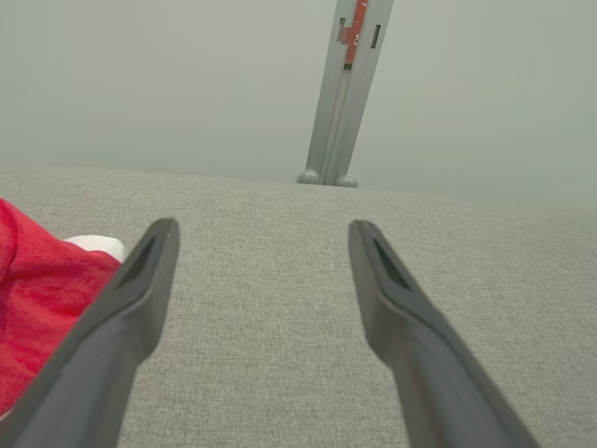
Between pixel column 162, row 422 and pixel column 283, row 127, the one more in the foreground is pixel column 162, row 422.
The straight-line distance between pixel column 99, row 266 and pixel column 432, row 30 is 63 centimetres.
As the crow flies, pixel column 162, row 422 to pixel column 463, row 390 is 18 centimetres.
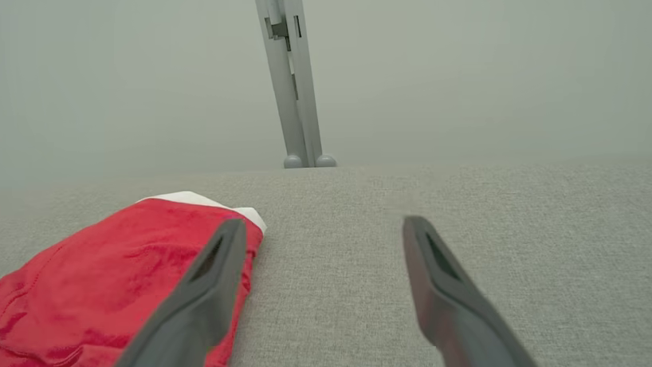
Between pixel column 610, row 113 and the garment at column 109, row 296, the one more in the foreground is the garment at column 109, row 296.
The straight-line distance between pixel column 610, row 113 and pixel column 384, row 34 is 40 centimetres.
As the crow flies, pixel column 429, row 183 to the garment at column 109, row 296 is 31 centimetres.
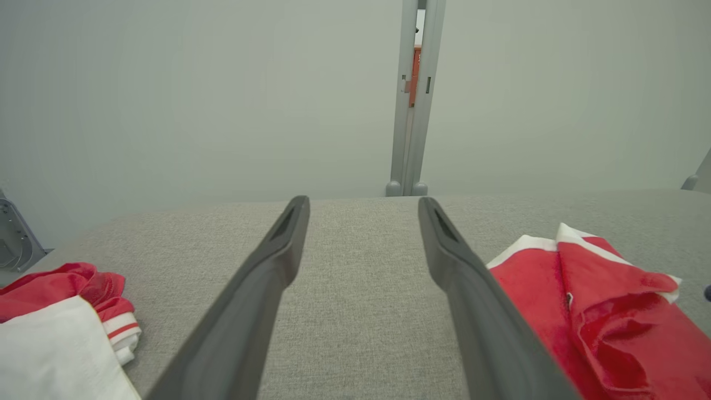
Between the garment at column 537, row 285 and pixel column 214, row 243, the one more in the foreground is the garment at column 537, row 285.
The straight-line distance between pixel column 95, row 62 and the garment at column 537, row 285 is 80 centimetres.
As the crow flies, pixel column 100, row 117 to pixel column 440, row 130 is 77 centimetres.
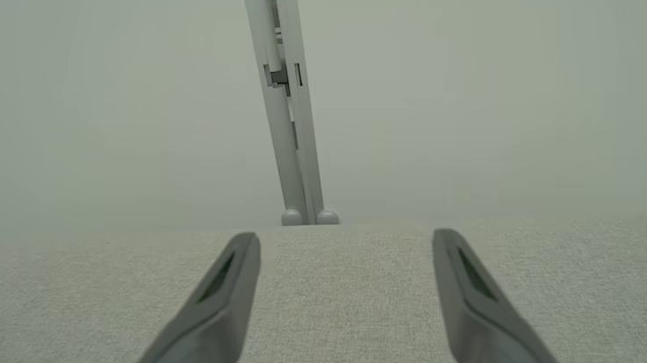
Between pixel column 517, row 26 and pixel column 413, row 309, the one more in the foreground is pixel column 413, row 309.
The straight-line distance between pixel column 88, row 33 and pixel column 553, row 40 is 73 centimetres.
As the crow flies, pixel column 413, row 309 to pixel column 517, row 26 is 49 centimetres.
